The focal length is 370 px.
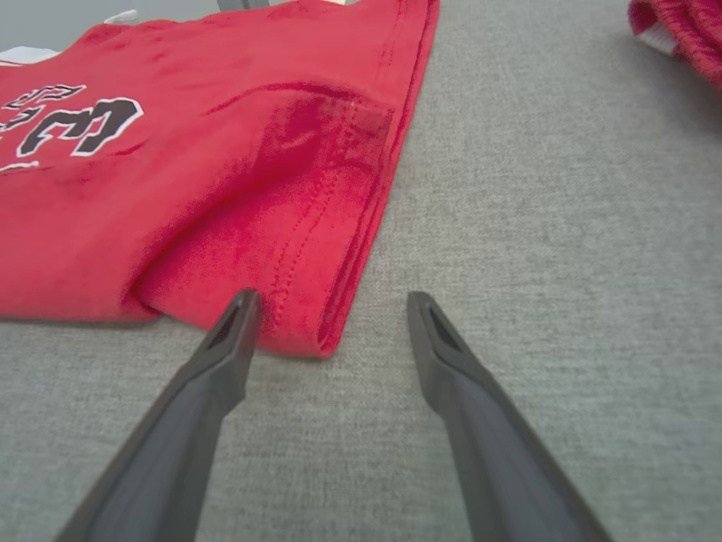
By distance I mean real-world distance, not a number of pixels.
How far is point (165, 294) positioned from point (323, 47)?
0.16 m

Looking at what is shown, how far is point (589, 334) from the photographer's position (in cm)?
10.2

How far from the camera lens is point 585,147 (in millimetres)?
139

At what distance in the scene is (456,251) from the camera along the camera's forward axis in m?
0.12

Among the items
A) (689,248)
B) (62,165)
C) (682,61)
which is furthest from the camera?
(682,61)

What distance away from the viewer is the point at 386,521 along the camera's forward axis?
0.09 metres

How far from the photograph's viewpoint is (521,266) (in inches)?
4.50

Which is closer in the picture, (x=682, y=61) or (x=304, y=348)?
(x=304, y=348)

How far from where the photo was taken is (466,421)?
72 mm

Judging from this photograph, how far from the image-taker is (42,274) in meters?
0.11

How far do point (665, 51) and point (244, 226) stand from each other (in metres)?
0.19

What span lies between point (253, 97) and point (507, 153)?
0.09m

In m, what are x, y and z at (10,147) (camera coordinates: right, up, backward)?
(-0.195, 0.069, -0.182)

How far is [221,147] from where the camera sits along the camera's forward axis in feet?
0.36

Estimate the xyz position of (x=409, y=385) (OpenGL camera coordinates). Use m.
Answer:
(0.013, -0.030, -0.099)

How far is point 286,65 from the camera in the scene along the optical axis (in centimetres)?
18.8

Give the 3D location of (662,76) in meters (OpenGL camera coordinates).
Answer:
(0.123, 0.080, -0.160)

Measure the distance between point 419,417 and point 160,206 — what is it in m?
0.10

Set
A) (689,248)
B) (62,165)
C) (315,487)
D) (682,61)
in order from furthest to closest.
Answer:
(682,61) → (62,165) → (689,248) → (315,487)

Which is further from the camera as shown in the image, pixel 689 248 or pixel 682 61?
pixel 682 61

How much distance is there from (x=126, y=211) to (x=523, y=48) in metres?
0.19

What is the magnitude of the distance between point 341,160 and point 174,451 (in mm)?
95

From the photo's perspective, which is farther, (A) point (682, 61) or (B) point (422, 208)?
(A) point (682, 61)
